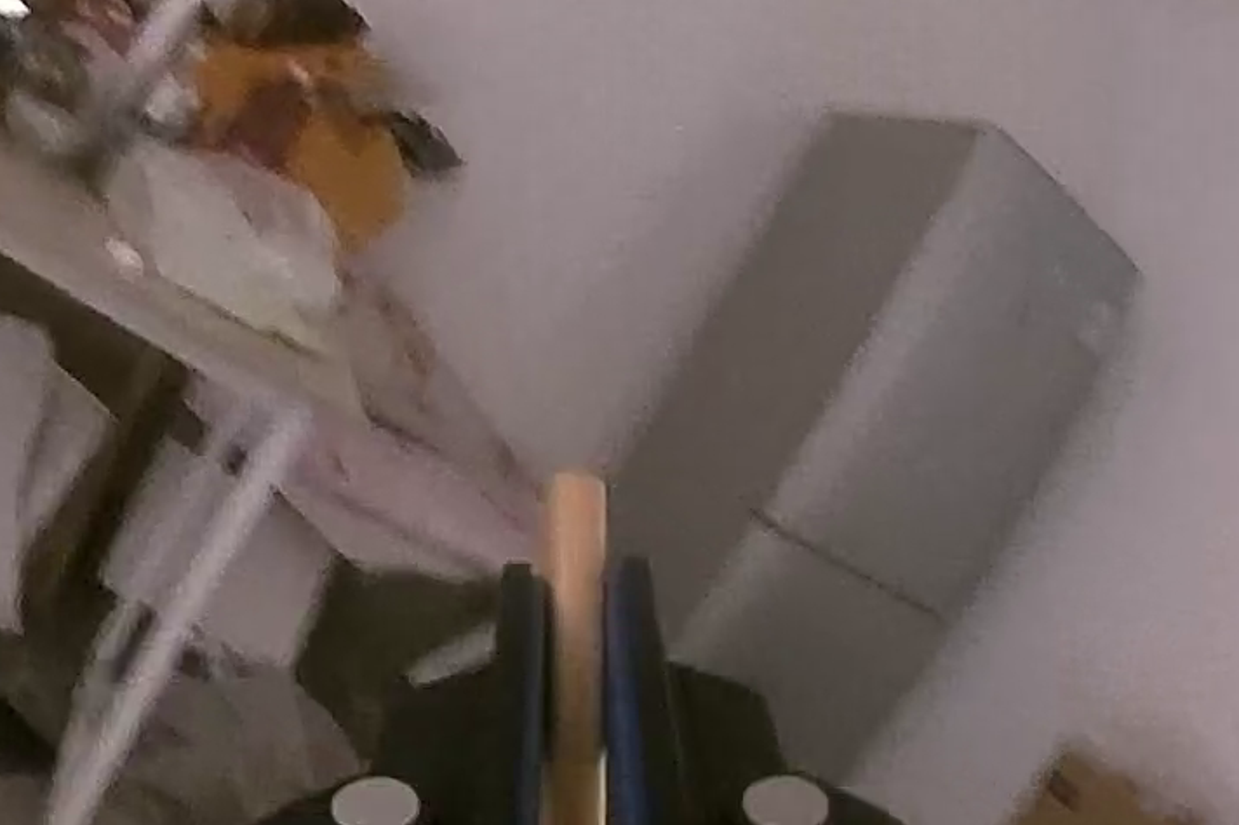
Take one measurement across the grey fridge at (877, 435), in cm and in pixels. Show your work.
Actual size ~ 80.3 cm
Opposite edges: (698, 329), (1015, 518)
Apparent size = sqrt((1015 - 698)**2 + (518 - 329)**2) = 369 px
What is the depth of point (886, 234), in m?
2.012
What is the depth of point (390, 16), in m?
2.055
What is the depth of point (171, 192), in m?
1.026
